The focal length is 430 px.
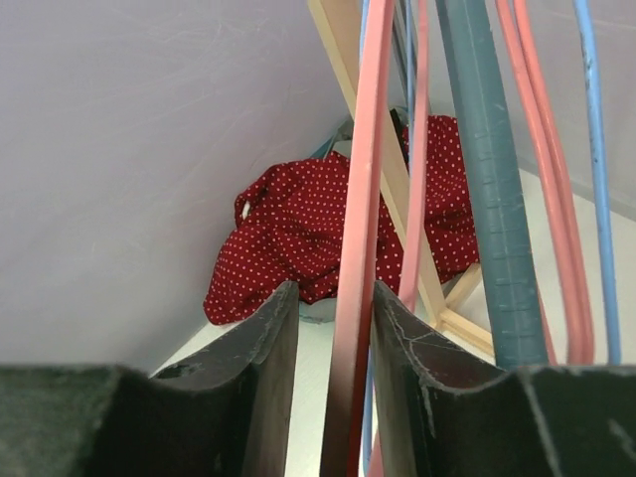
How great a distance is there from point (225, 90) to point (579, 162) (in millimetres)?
491

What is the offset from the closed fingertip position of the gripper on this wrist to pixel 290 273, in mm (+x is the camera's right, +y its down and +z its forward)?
(-41, 31, 438)

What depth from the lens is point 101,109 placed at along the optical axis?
1.612 ft

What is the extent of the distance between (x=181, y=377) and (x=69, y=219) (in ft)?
1.778

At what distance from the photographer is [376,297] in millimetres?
129

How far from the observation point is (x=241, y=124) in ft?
1.992

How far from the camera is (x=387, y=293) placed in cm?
12.6

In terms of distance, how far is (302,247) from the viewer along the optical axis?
0.601m

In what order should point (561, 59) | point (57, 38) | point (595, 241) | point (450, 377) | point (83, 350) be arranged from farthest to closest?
point (83, 350) → point (595, 241) → point (561, 59) → point (57, 38) → point (450, 377)

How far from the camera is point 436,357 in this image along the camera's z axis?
0.264ft

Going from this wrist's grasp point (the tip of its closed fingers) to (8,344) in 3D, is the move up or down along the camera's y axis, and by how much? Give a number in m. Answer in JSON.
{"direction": "down", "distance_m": 0.120}

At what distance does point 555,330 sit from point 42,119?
0.621 metres

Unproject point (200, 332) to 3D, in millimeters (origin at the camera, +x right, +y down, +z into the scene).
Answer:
(-189, 151, 699)

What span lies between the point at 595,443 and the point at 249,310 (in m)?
0.599

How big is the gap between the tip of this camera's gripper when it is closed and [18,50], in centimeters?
44.4

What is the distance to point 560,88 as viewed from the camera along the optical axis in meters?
0.519

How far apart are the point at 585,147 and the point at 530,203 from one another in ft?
0.336

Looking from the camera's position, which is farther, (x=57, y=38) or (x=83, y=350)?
(x=83, y=350)

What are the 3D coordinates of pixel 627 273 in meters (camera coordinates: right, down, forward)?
(0.382, 0.043, 0.509)

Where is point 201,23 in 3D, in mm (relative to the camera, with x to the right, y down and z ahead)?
(-135, -251, 505)

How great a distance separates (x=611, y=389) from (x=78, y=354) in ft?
2.404

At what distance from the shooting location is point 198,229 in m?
0.656

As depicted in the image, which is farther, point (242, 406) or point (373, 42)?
point (373, 42)

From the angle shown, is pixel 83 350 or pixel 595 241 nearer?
pixel 595 241

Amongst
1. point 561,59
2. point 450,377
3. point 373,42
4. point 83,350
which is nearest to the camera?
point 450,377

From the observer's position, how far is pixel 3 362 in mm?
578

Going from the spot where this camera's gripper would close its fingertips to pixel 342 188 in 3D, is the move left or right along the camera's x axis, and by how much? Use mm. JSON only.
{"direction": "right", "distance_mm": 31}
